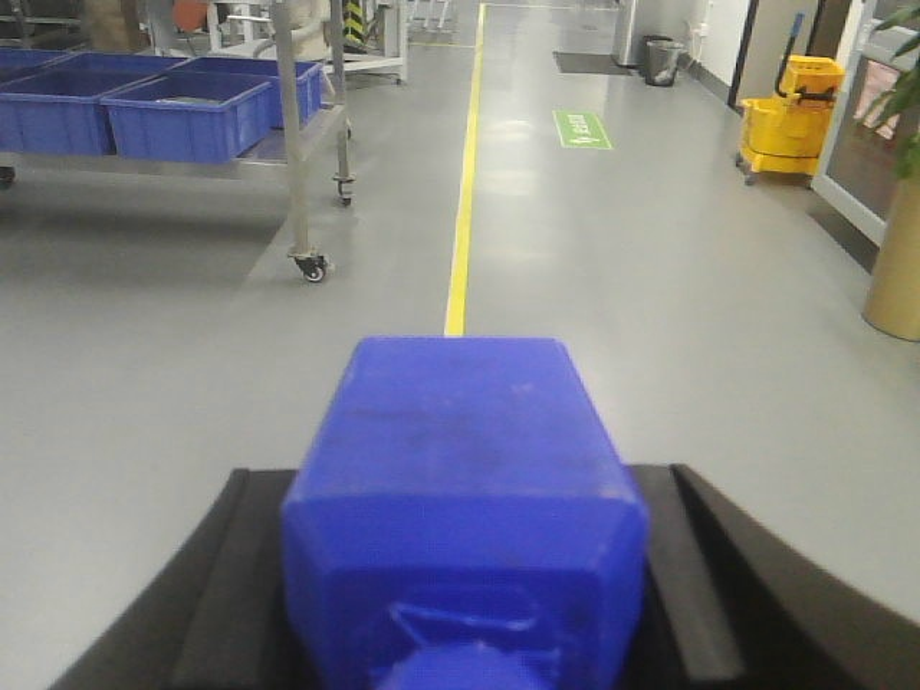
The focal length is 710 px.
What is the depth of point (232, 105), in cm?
201.4
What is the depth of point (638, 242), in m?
2.637
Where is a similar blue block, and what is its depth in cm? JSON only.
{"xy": [460, 408], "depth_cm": 9.8}
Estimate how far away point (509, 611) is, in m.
0.075
